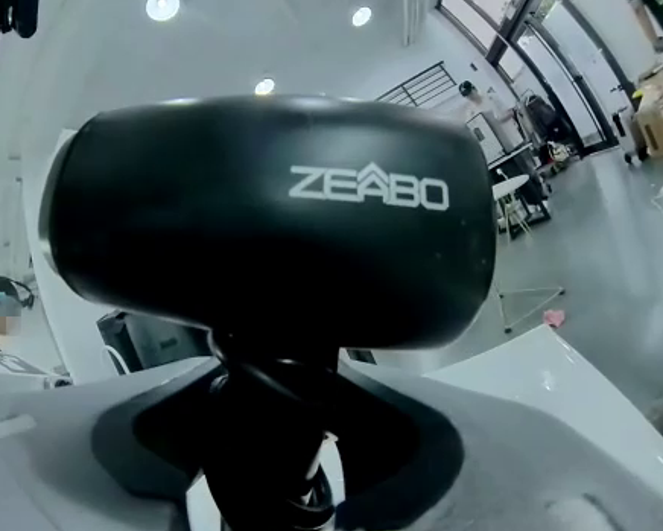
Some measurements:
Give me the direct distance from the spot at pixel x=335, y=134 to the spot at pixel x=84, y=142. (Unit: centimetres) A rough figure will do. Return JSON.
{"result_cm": 9}
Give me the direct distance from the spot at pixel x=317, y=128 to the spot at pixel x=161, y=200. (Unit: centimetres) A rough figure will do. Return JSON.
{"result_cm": 5}
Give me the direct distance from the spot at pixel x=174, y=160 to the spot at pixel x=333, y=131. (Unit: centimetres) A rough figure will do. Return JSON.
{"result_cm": 5}
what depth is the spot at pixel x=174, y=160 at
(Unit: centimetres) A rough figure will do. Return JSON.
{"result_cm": 5}
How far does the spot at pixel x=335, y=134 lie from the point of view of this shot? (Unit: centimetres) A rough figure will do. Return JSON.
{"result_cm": 6}
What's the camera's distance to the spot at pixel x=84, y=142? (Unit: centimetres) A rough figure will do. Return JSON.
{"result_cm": 5}
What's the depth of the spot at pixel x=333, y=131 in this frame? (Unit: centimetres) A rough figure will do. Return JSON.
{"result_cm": 6}
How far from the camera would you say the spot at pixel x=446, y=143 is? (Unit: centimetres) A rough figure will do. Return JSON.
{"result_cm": 7}
